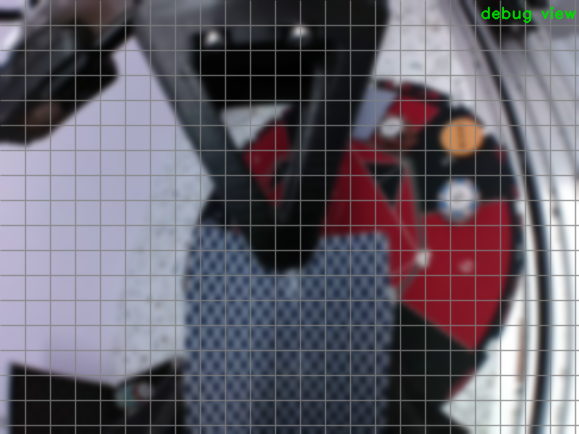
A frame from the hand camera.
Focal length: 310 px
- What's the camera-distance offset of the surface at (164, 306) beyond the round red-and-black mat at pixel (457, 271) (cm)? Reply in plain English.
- The surface at (164, 306) sits deeper in the scene than the round red-and-black mat at pixel (457, 271), by 25.4cm.
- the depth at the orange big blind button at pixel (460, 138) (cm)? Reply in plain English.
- Looking through the camera, the orange big blind button at pixel (460, 138) is about 28.8cm away.
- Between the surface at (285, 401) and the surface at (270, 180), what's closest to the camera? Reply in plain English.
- In this photo, of the surface at (285, 401) and the surface at (270, 180), the one closer to the camera is the surface at (285, 401).
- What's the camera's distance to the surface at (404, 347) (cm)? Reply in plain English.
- From where the picture was taken, the surface at (404, 347) is about 24.7cm away.
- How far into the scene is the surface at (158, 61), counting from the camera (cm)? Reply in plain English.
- The camera depth at the surface at (158, 61) is 6.6cm.
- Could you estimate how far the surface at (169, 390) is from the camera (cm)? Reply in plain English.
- The picture puts the surface at (169, 390) at a depth of 6.8cm.
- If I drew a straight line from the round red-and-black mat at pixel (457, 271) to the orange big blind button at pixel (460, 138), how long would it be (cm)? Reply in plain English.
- Straight-line distance, the round red-and-black mat at pixel (457, 271) to the orange big blind button at pixel (460, 138): 14.3cm.
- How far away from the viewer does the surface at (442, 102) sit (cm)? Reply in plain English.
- The distance from the camera to the surface at (442, 102) comes out to 32.3cm.
